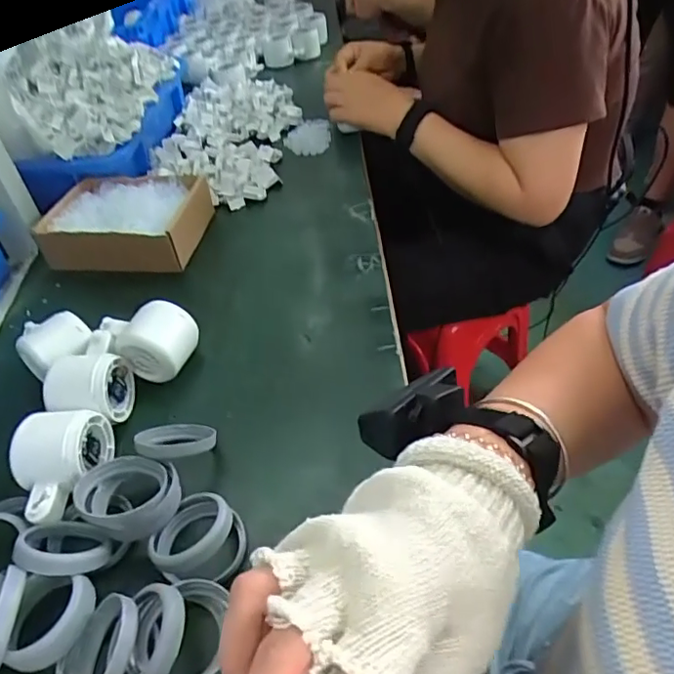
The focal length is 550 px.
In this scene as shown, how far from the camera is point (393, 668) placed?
0.603ft

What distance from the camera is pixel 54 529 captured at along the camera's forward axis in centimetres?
38.6

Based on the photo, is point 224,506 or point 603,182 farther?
point 603,182

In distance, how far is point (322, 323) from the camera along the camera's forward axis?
1.711 feet

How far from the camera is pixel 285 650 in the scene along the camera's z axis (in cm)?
19.4

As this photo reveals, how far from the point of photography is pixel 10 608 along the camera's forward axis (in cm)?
32.6

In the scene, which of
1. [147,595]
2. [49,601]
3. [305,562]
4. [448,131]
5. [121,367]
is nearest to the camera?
[305,562]

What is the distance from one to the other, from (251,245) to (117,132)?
246 mm

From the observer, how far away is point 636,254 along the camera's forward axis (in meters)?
1.777

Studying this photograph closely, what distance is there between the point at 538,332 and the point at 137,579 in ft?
4.122

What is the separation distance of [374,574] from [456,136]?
0.636 m

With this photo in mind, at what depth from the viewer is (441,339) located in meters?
1.006

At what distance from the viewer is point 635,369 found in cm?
31.2

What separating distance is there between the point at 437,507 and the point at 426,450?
0.045m

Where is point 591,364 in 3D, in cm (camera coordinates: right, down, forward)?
(15.2, 1.7, 32.9)

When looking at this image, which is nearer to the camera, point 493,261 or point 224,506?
point 224,506

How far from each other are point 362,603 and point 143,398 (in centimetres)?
34.7

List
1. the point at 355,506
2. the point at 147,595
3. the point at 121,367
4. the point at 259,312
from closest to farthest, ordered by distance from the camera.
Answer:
the point at 355,506 < the point at 147,595 < the point at 121,367 < the point at 259,312

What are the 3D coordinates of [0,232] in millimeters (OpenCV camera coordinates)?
(-393, -121, 644)

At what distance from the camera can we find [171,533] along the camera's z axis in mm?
376

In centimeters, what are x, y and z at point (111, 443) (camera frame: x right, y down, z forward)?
(-17.8, 8.4, 43.5)

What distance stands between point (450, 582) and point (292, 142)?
0.742 meters
